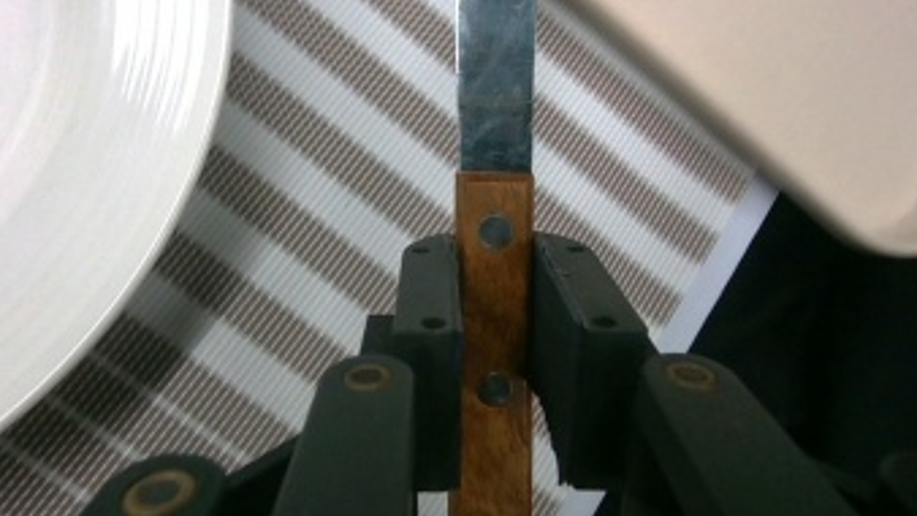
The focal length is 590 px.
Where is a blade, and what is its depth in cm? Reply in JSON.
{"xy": [503, 104], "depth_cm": 9.1}
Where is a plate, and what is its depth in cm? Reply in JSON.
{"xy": [50, 20], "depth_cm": 13.5}
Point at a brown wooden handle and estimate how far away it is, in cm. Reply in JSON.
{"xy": [489, 503], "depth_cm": 9.1}
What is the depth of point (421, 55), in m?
0.164
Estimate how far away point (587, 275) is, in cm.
8.5
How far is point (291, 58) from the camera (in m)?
0.155
